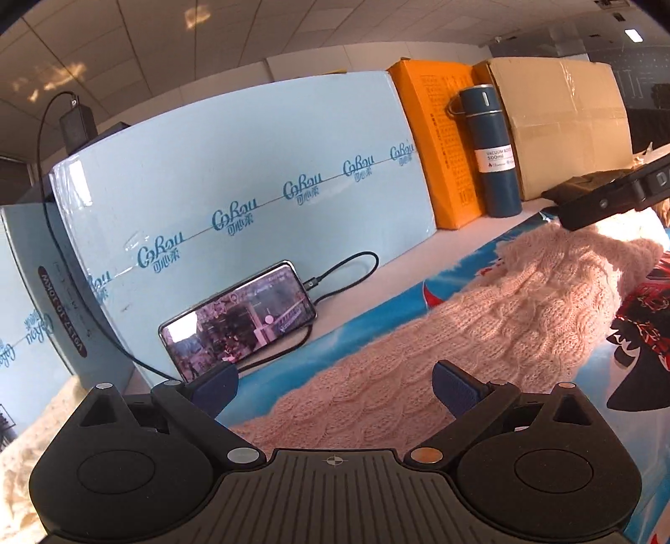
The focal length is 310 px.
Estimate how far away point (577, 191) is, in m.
0.357
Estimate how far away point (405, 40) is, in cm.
374.8
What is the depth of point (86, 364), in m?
0.270
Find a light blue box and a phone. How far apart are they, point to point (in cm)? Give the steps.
Light blue box: pixel (215, 189), depth ≈ 29.9 cm
Phone: pixel (238, 322), depth ≈ 31.4 cm
Difference across the image ≈ 14.1 cm
Depth difference = 31.4 - 29.9 = 1.5 cm
Distance = sqrt(difference across the image^2 + depth difference^2) = sqrt(14.1^2 + 1.5^2) = 14.2 cm
